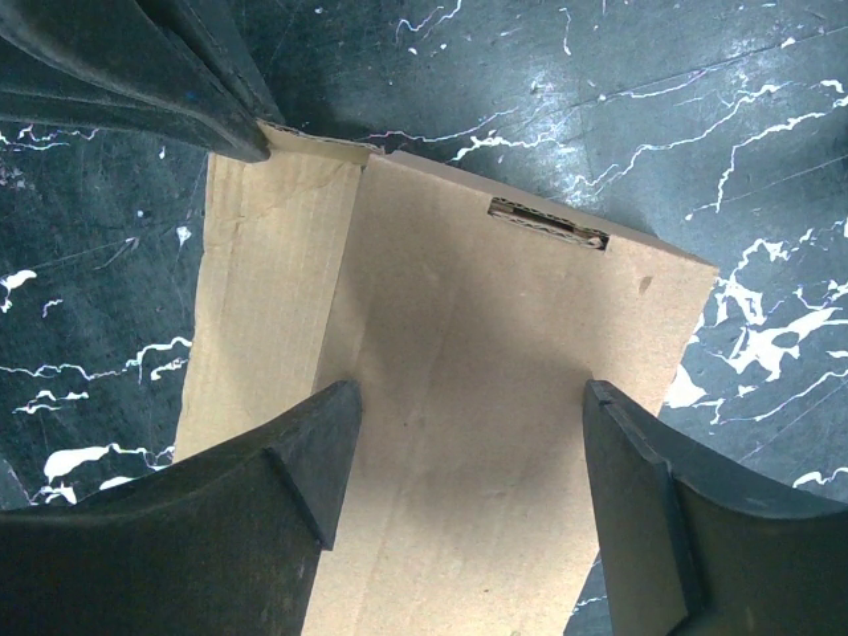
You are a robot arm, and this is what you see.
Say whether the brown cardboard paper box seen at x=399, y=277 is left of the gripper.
Yes.
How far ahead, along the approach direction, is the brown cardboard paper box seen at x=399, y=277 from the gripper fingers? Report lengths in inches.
0.7
